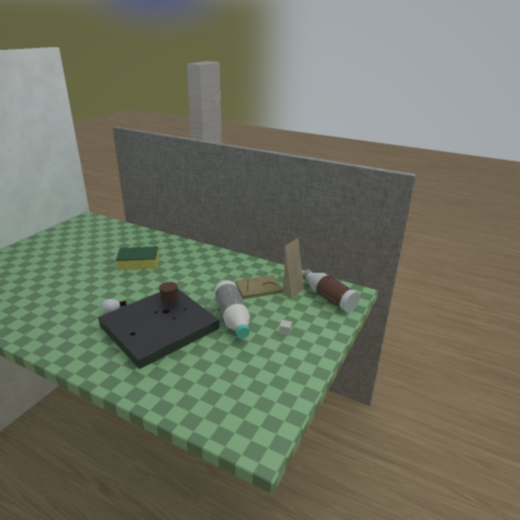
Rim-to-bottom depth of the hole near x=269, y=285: 6 mm
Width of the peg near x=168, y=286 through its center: 44 mm
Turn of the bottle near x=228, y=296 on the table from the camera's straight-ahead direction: 17 degrees
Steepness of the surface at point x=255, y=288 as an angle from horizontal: 1 degree
